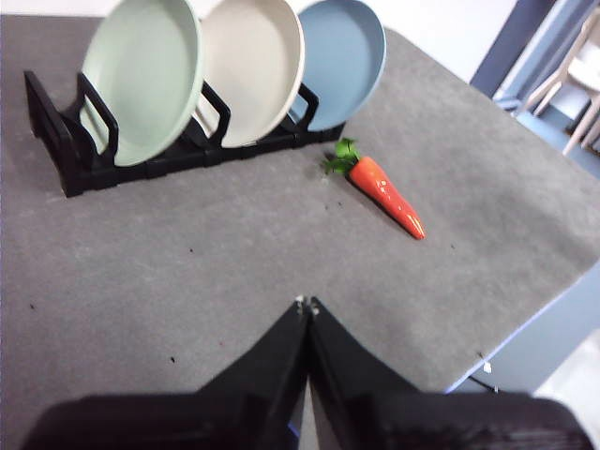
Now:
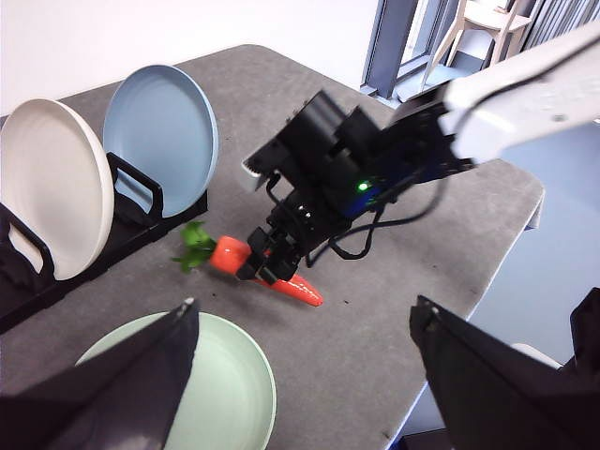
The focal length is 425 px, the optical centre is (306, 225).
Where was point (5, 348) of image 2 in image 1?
[172, 184]
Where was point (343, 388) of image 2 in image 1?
[445, 308]
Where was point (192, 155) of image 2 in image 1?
[350, 82]
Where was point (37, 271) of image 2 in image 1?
[208, 136]
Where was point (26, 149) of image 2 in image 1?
[222, 33]
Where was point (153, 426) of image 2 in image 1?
on the gripper
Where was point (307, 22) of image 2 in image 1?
[435, 22]
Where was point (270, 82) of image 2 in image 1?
[398, 60]
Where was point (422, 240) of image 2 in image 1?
[525, 223]
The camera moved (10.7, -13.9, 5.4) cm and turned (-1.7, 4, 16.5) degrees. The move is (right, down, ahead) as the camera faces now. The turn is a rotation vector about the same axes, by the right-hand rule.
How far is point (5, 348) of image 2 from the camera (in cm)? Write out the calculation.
Same point in image 1: (172, 184)
Lens distortion: small
Corrected for the turn = (172, 184) rotated by (1.7, -4, -16.5) degrees = (130, 215)
Disparity in y = 215 - 348 = -133 px
Pixels from centre = 215 - 225 = -10 px
Depth = (focal length * move down - pixels from centre * move ahead) / disparity = (425 * (-13.9) - (-10) * 5.4) / (-133) = (-5907.5 - (-54)) / (-133) = -5853.5 / (-133) = 44.0 cm
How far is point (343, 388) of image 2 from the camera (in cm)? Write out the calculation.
Same point in image 1: (445, 308)
Lens distortion: small
Corrected for the turn = (445, 308) rotated by (1.7, -4, -16.5) degrees = (428, 256)
Disparity in y = 256 - 388 = -132 px
Pixels from centre = 256 - 225 = 31 px
Depth = (focal length * move down - pixels from centre * move ahead) / disparity = (425 * (-13.9) - 31 * 5.4) / (-132) = (-5907.5 - 167.4) / (-132) = -6074.9 / (-132) = 46.0 cm
